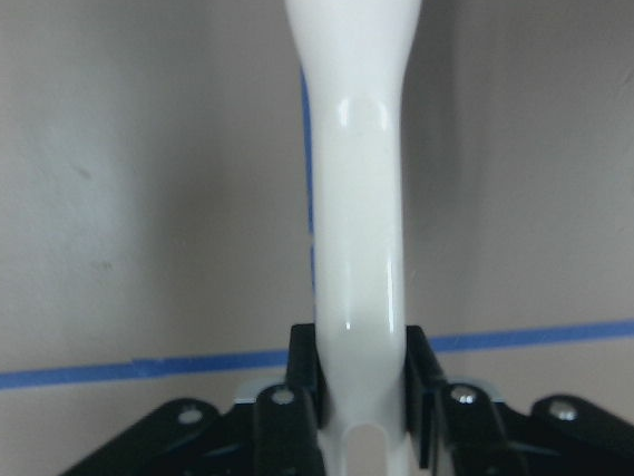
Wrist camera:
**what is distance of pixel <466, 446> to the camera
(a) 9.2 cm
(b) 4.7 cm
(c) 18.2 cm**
a

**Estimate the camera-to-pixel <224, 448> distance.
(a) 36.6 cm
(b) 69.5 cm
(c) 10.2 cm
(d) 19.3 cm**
c

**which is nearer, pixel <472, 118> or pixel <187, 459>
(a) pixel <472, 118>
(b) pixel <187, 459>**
b

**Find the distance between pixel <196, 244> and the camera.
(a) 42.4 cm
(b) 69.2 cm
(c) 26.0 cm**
c

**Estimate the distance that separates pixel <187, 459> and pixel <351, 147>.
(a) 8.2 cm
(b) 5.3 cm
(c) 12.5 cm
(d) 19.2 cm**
a

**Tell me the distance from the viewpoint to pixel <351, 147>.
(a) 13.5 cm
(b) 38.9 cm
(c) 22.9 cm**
a

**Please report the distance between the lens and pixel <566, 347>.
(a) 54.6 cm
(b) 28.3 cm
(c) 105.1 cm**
b

